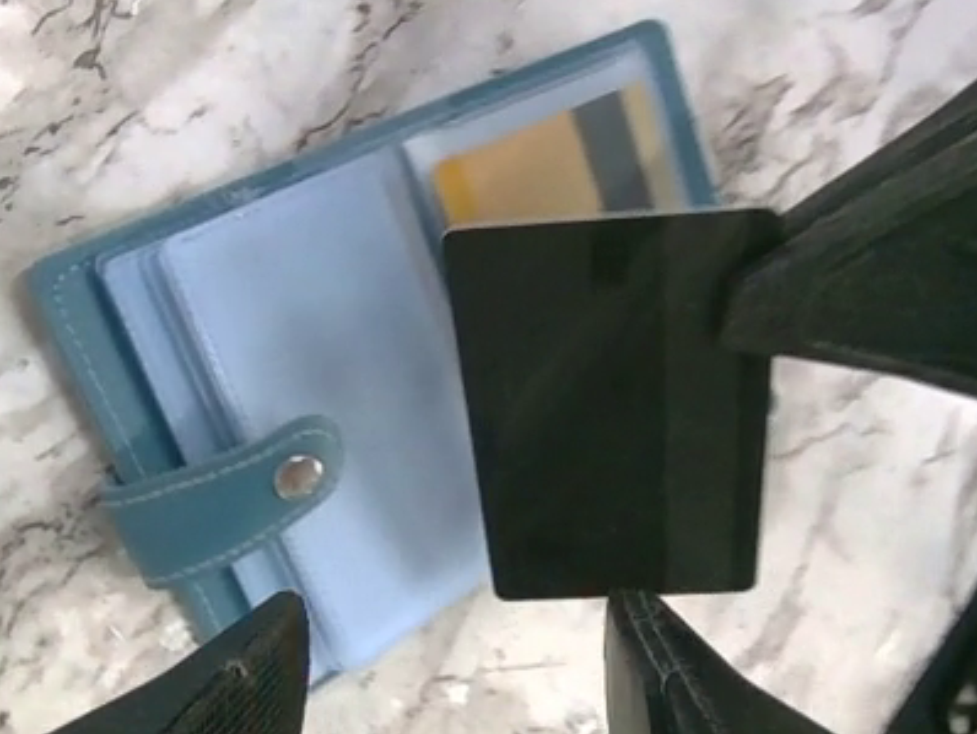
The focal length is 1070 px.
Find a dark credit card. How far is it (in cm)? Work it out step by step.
Position in the image: (607, 401)
Edges: (470, 410), (770, 399)
Apparent span = sqrt((770 - 470)**2 + (410 - 399)**2) = 300 px
True span ~ 5.2 cm
Depth = focal length * true span / apparent span = 1070 * 5.2 / 300 = 18.5 cm
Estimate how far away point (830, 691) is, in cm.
35.8
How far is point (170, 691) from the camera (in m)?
0.10
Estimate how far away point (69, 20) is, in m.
0.19
